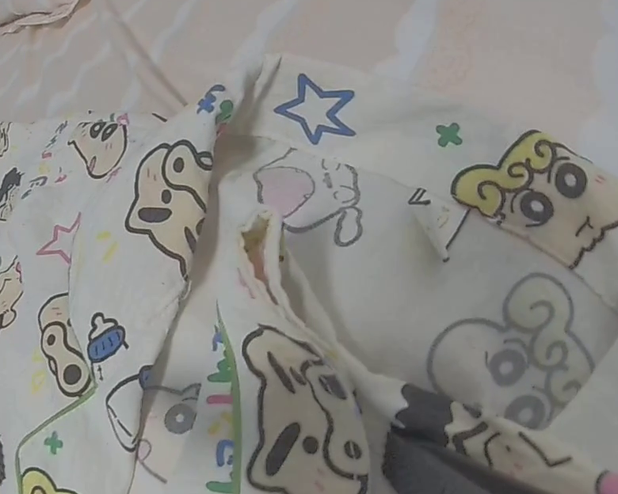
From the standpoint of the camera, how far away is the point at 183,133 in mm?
126

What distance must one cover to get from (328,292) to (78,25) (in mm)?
348

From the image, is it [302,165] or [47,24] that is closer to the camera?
[302,165]

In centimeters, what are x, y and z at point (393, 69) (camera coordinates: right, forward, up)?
(3.5, 15.5, 6.7)

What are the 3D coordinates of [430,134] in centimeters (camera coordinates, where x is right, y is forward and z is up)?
(3.8, 12.7, 3.4)

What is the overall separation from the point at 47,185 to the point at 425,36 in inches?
7.56

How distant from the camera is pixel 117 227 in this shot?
5.30 inches

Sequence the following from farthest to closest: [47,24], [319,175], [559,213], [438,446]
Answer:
[47,24] → [319,175] → [559,213] → [438,446]

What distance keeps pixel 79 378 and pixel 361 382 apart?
107 millimetres

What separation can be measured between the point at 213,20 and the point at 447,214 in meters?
0.178

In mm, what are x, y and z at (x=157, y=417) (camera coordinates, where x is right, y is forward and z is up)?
(-48, 124, -58)

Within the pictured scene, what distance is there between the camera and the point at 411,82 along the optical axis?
0.150 metres

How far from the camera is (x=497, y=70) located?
13.9cm

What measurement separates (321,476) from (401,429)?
2.0 cm

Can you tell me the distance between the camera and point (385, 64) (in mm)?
157

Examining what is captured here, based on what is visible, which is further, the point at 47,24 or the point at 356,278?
the point at 47,24

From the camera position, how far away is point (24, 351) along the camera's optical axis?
0.156 metres

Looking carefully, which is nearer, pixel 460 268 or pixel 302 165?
pixel 460 268

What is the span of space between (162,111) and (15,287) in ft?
0.400

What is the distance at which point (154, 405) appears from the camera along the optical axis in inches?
4.94

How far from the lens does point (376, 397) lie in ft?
0.306

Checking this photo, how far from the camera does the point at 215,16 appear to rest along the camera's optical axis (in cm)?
21.4

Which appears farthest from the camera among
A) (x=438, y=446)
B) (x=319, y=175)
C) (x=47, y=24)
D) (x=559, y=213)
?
(x=47, y=24)
